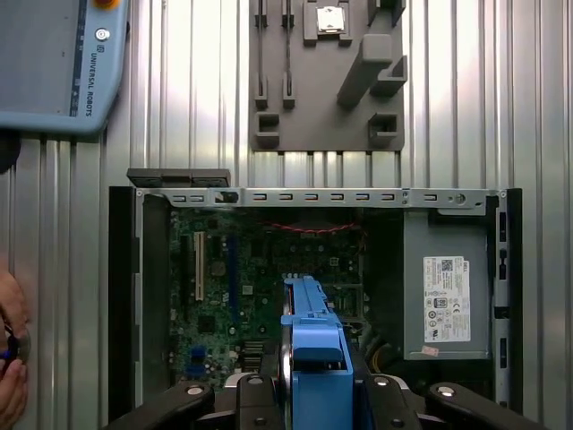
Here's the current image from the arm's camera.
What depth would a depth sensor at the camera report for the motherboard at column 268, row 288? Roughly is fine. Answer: About 45 centimeters
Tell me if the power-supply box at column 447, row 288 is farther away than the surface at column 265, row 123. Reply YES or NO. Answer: NO
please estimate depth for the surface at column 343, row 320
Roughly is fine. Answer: About 44 centimeters
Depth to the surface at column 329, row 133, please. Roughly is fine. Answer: About 47 centimeters
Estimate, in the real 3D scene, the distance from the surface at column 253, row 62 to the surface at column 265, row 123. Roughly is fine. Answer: About 9 centimeters
